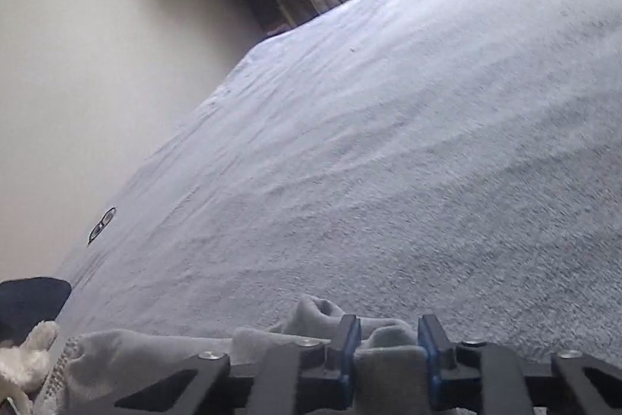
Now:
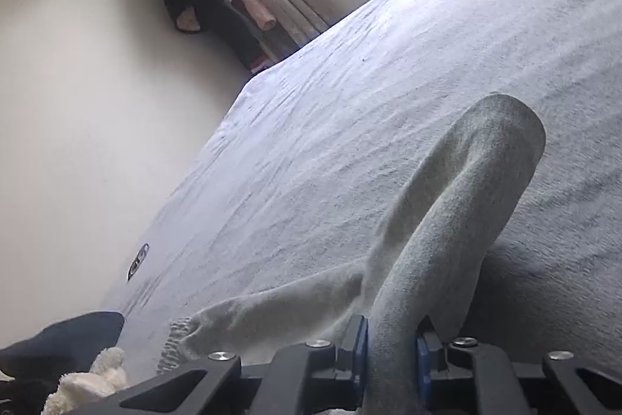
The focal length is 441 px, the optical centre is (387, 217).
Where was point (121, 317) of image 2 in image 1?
[69, 287]
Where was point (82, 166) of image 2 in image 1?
[76, 111]
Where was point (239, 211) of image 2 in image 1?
[184, 204]
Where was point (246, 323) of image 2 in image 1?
[123, 366]
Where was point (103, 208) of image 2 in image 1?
[91, 156]
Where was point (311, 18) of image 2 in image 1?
out of view
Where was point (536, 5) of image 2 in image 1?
[545, 22]
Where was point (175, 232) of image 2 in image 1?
[136, 204]
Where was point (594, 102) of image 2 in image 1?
[568, 200]
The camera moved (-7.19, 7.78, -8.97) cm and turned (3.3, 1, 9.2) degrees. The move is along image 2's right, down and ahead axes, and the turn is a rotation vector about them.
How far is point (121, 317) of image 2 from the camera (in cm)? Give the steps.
Match in image 1: (69, 287)
Lens distortion: too large to triangulate
Depth by eye ≈ 80.0 cm
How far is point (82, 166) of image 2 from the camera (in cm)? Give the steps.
Match in image 1: (76, 111)
Lens distortion: too large to triangulate
Depth by eye ≈ 161.6 cm
